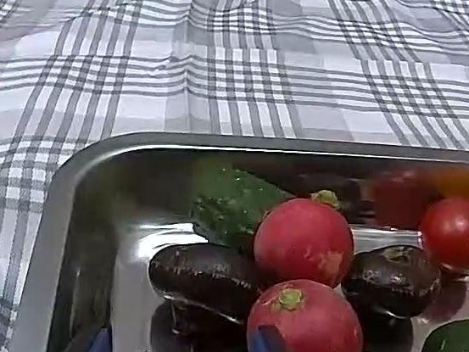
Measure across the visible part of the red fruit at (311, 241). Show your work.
Physical size ≈ 3.6 cm
Edge pixels: (255, 233), (353, 247)
Apparent size = √((353 − 255)² + (247 − 233)²) = 99 px
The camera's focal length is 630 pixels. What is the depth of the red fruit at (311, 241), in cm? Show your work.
Distance from the camera = focal length × physical size ÷ apparent size = 630 × 3.6 ÷ 99 = 22.9 cm
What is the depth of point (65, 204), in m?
0.248
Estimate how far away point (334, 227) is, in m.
0.225
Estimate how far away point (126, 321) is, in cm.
24.2
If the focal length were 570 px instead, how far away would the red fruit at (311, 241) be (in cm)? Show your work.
Distance from the camera = focal length × physical size ÷ apparent size = 570 × 3.6 ÷ 99 = 20.7 cm
